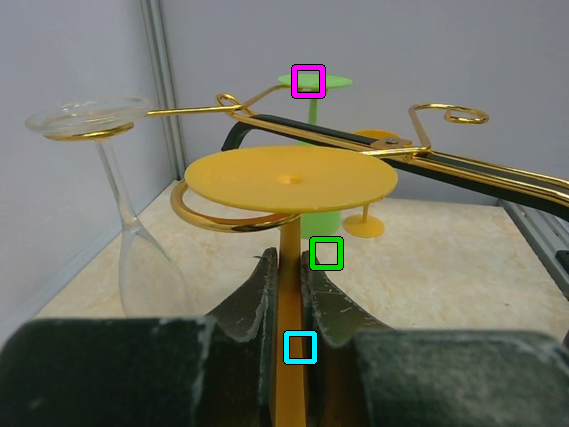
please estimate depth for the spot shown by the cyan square 12.9 centimeters.
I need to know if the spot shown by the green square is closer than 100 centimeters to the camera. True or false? True.
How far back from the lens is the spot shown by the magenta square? 33.5 centimeters.
